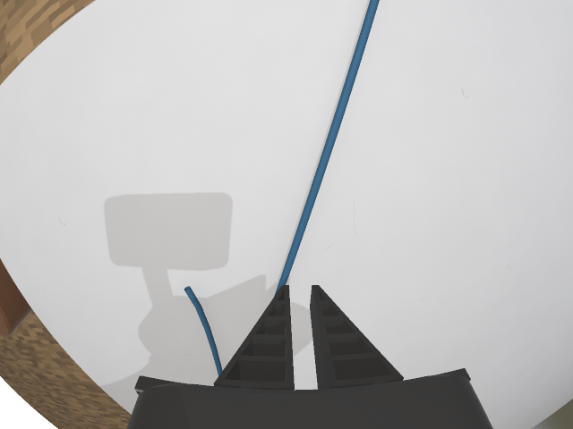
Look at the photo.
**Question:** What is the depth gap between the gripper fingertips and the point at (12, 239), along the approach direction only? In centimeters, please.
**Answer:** About 3.0 centimeters.

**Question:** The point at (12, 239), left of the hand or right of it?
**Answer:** Hmm, left.

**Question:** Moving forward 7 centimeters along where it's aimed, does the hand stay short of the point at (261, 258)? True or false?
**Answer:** False

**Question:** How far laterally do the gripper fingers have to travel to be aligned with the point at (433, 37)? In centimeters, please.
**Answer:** From here, 6.6 centimeters to the right.

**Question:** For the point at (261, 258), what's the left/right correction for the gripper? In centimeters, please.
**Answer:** Probably 1.9 centimeters to the left.

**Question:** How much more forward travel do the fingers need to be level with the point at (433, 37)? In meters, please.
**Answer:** The point at (433, 37) is 0.029 meters ahead.

